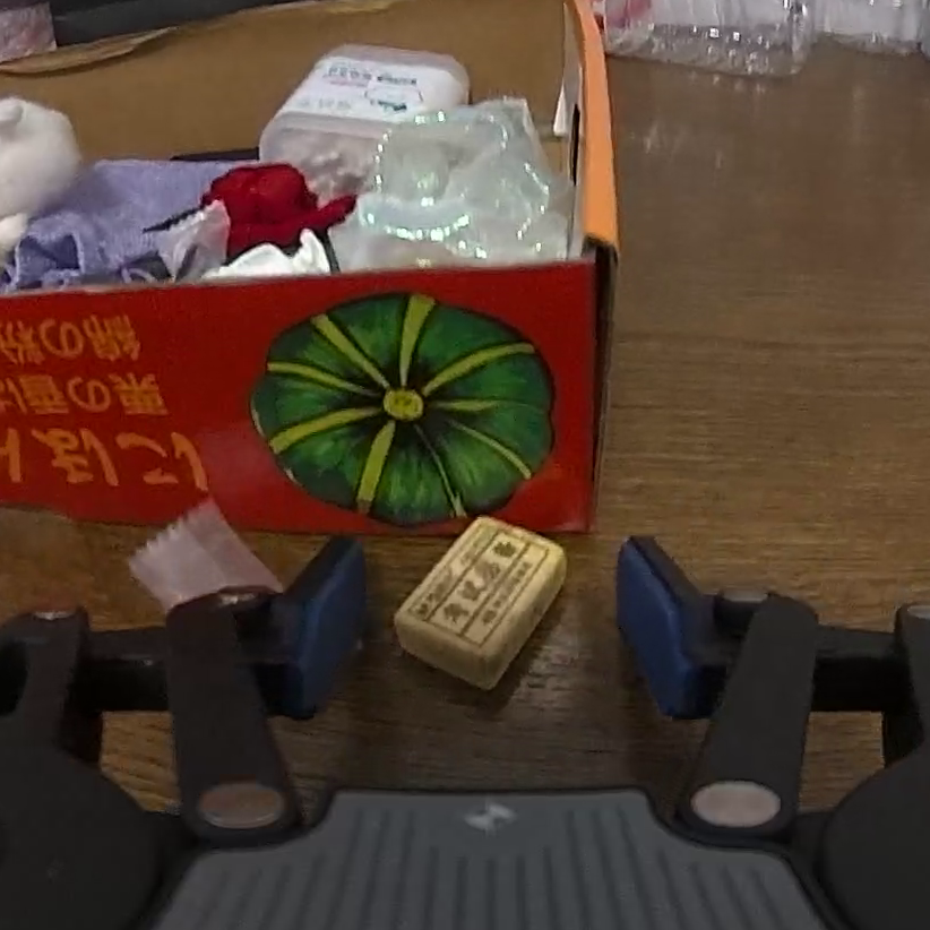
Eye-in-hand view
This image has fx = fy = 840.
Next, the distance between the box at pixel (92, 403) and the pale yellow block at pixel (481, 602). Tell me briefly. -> About 0.091 m.
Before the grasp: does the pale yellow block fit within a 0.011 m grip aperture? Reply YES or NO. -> NO.
